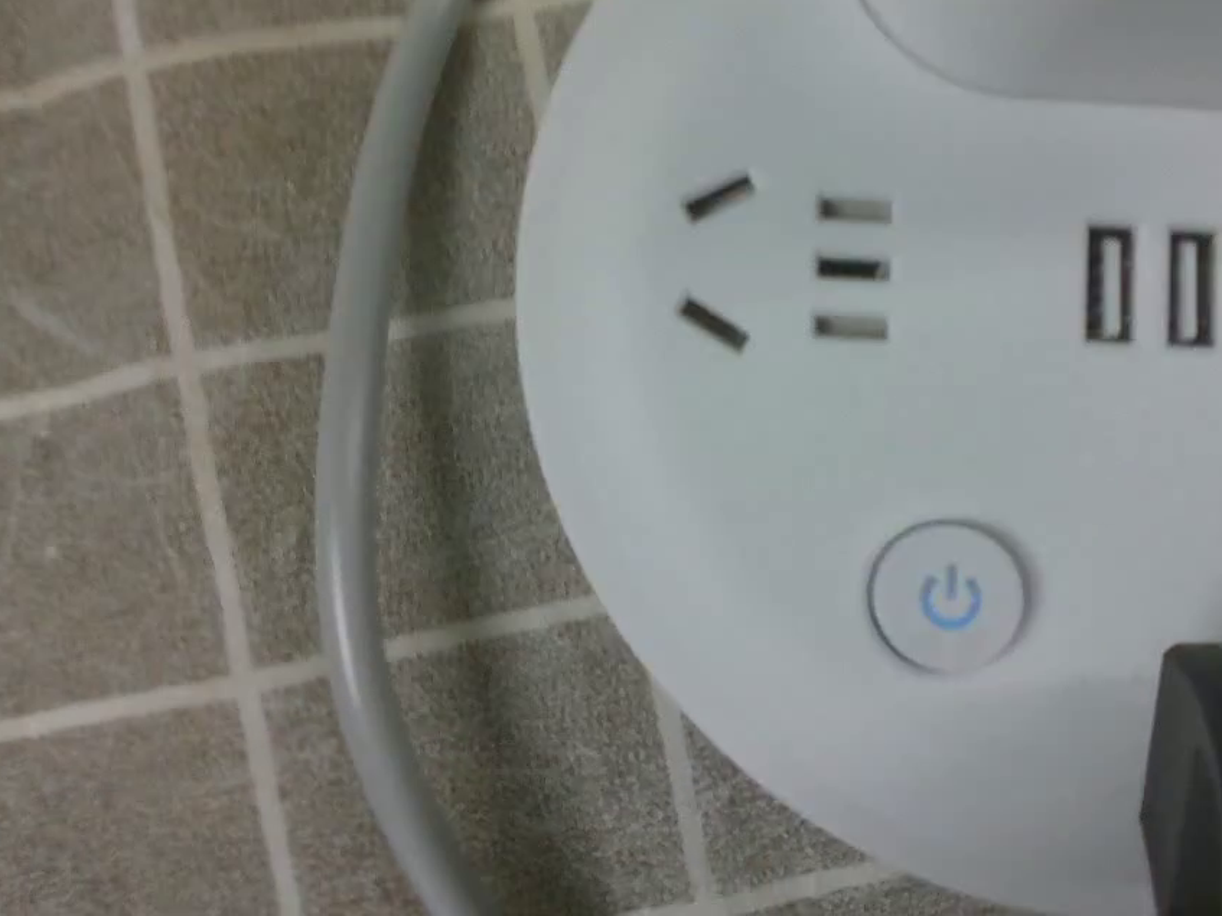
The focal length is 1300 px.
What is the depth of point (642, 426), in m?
0.13
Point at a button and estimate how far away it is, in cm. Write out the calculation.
Location: (945, 571)
Opposite edges: (870, 597), (1025, 597)
Span in pixels = 1025 - 870 = 155 px
Real span ≈ 1.5 cm
Distance from the camera = focal length * real span / span in pixels = 1300 * 1.5 / 155 = 12.6 cm
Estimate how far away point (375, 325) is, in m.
0.15
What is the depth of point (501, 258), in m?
0.16
